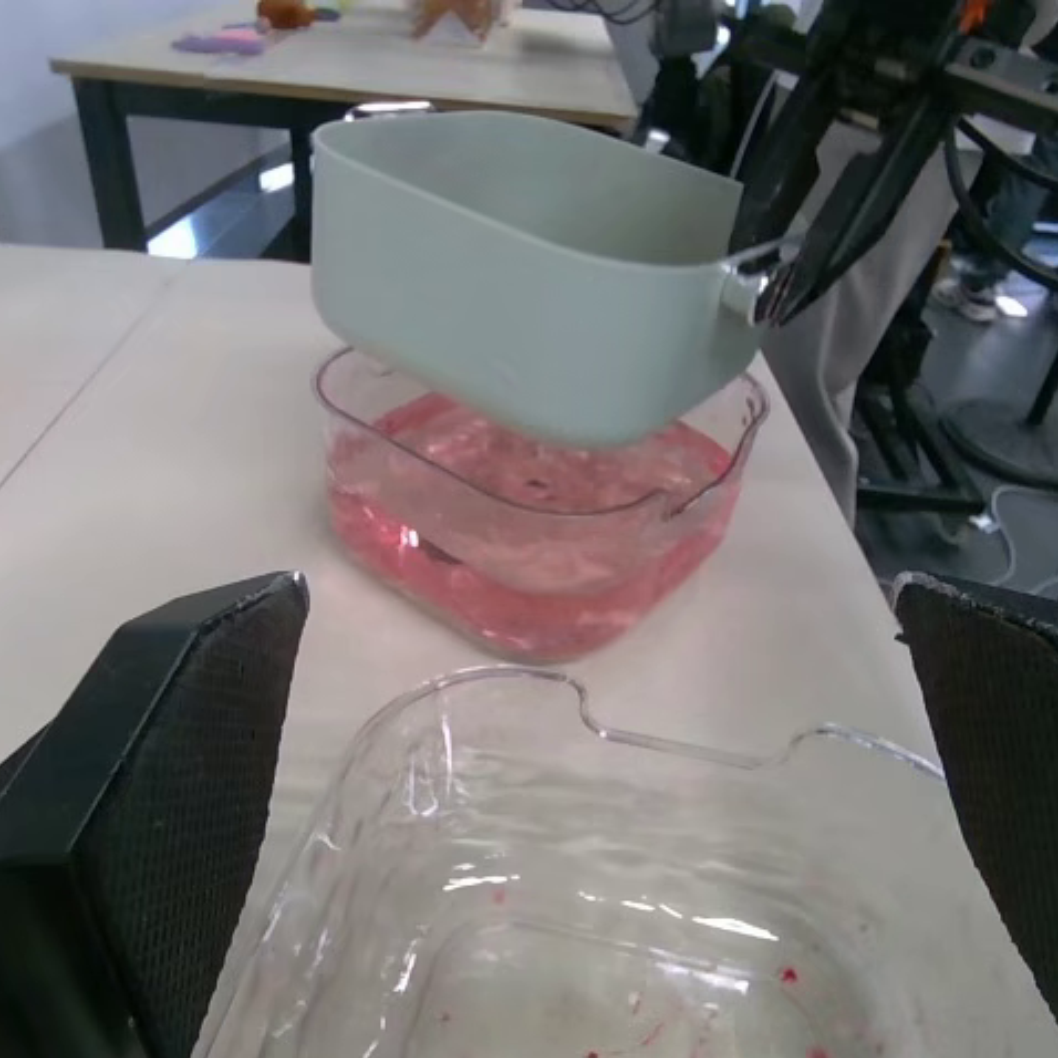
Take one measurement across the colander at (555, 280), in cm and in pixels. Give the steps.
Physical size ≈ 15.7 cm
Opposite edges: (314, 211), (759, 338)
Size in the image = √((759 - 314)² + (338 - 211)²) = 463 px
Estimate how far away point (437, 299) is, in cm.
27.5
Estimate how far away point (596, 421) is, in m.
0.273
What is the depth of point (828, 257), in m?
0.257
